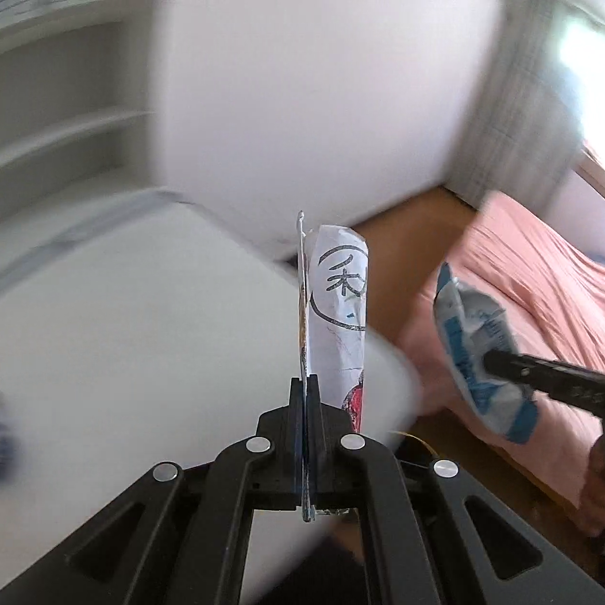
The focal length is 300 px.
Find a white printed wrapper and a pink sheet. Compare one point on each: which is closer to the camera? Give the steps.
White printed wrapper: at (337, 257), depth: about 15.3 cm
Pink sheet: at (537, 289), depth: about 89.6 cm
Depths: 15.3 < 89.6
Closer to the camera: white printed wrapper
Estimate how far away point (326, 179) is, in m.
1.093
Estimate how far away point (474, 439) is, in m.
0.882
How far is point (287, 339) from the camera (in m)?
0.267
